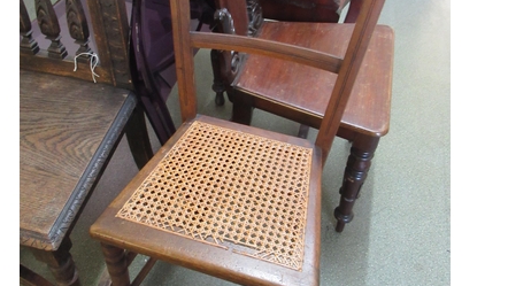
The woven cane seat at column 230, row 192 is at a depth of 0.891m.
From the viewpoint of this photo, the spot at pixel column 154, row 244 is 0.816m away.
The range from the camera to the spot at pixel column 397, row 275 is 1.257m.
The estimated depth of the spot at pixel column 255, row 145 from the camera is 0.990m.
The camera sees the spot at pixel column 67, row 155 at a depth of 0.920m.
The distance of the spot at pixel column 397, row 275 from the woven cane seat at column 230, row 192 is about 0.631m.
